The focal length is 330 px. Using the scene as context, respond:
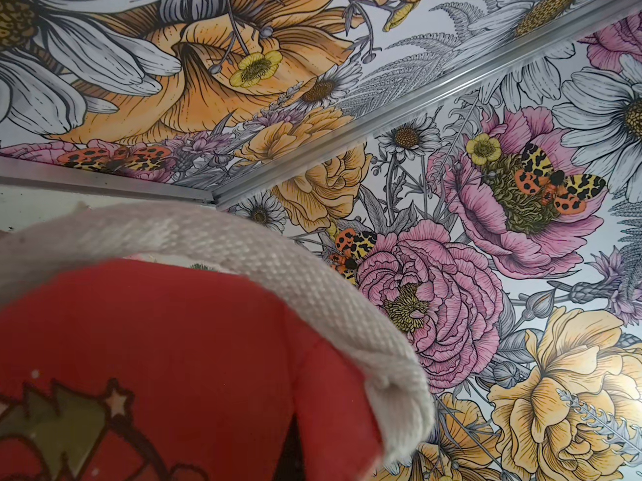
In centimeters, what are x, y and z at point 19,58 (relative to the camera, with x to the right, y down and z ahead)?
(-22.2, -12.6, 24.0)

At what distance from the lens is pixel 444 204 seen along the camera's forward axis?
69.5 cm

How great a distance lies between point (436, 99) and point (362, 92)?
0.184m

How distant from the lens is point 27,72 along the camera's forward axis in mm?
254

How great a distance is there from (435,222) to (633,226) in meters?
0.355

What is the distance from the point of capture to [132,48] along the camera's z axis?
27.7 centimetres

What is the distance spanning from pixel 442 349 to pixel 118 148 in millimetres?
681

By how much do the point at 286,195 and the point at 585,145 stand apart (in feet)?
1.973

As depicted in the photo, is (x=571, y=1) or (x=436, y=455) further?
(x=436, y=455)

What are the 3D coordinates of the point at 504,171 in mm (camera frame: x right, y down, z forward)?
(368, -129, 668)

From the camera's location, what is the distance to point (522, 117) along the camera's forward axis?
0.656m

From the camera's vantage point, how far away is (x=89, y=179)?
1.419 ft

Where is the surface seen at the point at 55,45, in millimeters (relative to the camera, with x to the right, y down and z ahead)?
(-198, -136, 243)

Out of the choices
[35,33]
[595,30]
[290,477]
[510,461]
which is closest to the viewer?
[290,477]

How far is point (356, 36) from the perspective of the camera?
1.315 feet

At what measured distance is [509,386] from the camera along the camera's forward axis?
0.688 meters

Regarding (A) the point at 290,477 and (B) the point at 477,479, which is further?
(B) the point at 477,479

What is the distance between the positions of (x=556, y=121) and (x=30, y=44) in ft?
2.576

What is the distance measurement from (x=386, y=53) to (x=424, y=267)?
15.99 inches

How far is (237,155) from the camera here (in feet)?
1.997

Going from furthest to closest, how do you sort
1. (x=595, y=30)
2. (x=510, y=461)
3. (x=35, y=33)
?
1. (x=510, y=461)
2. (x=595, y=30)
3. (x=35, y=33)

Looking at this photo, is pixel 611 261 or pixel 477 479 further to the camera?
pixel 477 479

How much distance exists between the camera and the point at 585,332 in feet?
2.144
